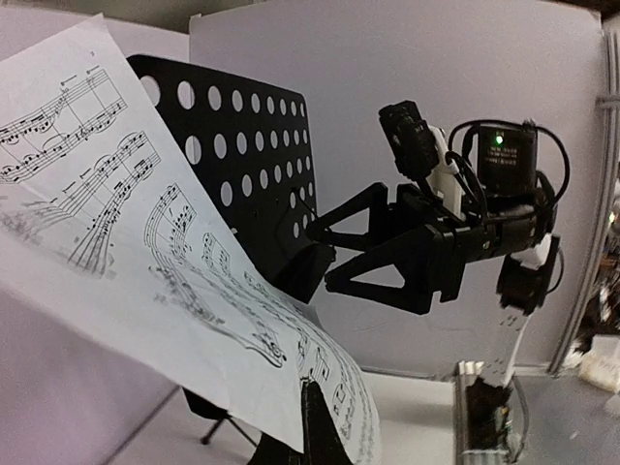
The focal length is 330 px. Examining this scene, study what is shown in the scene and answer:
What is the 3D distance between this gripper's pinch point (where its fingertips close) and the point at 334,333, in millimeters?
841

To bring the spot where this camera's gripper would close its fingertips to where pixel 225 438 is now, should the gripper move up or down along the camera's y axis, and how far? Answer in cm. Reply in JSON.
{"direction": "down", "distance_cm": 42.9}

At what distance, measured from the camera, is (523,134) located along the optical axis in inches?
8.67

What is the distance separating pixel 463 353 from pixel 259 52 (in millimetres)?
941

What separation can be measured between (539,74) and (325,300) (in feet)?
2.54

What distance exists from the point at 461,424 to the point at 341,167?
2.217 ft

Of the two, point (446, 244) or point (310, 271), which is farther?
point (310, 271)

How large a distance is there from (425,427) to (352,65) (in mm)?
842

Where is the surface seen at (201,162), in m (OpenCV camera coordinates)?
(-0.080, -0.052, 0.253)

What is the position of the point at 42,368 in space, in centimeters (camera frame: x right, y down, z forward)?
(-47.5, 26.0, 43.8)

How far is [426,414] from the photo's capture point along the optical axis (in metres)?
0.67

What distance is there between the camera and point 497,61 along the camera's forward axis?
55.7cm

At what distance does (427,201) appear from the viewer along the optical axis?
0.798 feet

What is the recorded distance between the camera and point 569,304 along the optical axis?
0.65 metres

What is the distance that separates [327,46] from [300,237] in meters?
0.47

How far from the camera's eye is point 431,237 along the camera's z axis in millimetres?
206

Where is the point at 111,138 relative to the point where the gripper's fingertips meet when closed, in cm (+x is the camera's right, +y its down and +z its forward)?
(-9.6, -9.8, 5.2)

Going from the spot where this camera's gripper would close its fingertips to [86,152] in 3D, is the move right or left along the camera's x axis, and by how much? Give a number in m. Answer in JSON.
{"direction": "left", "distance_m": 0.101}

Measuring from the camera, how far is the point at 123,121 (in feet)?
0.50

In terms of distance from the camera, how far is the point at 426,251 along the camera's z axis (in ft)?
0.69

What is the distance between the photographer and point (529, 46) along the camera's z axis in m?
0.52

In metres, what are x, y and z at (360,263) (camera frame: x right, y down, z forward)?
(0.040, 0.024, 0.215)

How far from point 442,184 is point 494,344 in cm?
47.0

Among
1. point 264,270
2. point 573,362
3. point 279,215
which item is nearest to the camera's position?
point 264,270

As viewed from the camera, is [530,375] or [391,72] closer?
[391,72]

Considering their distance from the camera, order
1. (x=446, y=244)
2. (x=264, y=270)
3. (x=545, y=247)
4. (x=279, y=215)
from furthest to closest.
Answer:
(x=545, y=247) > (x=279, y=215) > (x=264, y=270) > (x=446, y=244)
